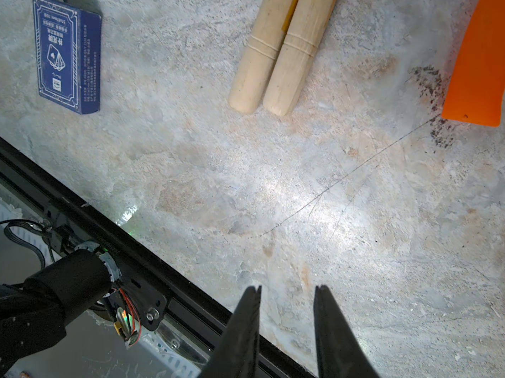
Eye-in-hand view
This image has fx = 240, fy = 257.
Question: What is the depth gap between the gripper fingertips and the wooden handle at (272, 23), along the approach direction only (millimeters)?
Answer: 123 mm from the fingertips.

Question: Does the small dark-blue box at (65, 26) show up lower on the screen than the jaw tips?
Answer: No.

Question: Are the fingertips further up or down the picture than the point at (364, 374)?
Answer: The fingertips are further up in the picture.

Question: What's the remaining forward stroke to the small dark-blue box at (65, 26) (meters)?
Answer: 0.182 m along the approach axis.

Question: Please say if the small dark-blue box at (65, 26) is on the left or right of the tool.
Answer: For the small dark-blue box at (65, 26), it's left.

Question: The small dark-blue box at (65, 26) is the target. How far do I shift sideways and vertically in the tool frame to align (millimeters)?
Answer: It's 199 mm to the left and 94 mm up in the gripper's frame.

